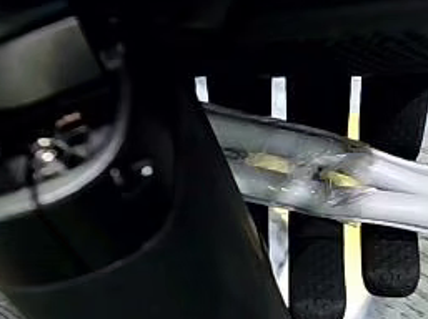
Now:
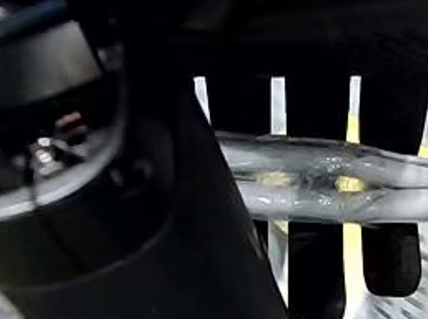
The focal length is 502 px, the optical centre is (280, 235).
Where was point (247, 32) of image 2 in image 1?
on the gripper
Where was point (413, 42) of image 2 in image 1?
on the gripper
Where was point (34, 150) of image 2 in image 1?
on the gripper
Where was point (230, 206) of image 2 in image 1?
on the gripper
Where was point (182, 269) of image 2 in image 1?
on the gripper
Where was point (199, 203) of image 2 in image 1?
on the gripper
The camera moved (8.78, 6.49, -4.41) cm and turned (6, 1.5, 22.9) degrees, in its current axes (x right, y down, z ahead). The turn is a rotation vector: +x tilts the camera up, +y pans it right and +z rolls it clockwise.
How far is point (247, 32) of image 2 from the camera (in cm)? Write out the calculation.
In image 1: it moves with the camera, so can't triangulate
Estimated depth ≈ 6.0 cm
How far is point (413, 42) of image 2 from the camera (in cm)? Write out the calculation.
In image 1: it moves with the camera, so can't triangulate
Estimated depth ≈ 7.0 cm
